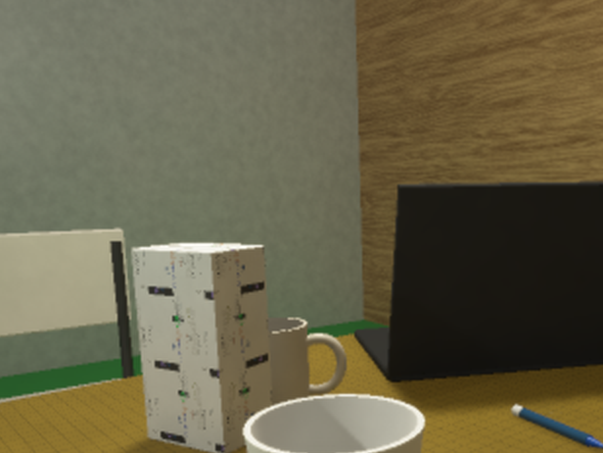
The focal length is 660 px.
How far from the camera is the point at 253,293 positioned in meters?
0.565

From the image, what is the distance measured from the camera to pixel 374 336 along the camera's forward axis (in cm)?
89.7

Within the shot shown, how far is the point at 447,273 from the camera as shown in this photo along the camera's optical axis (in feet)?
2.189

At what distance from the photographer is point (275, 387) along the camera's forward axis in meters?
0.602

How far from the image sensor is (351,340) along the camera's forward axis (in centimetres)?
93.2

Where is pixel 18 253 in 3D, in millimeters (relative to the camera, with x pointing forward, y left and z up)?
(1674, 650, -72)

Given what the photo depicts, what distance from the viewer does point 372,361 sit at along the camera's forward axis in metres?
0.807

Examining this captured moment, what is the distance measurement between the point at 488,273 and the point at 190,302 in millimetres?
310

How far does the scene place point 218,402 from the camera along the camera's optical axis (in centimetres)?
53.5

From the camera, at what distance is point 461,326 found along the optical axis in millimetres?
693

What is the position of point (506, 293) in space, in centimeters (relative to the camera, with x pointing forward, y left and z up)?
(68.3, -21.9, -7.0)
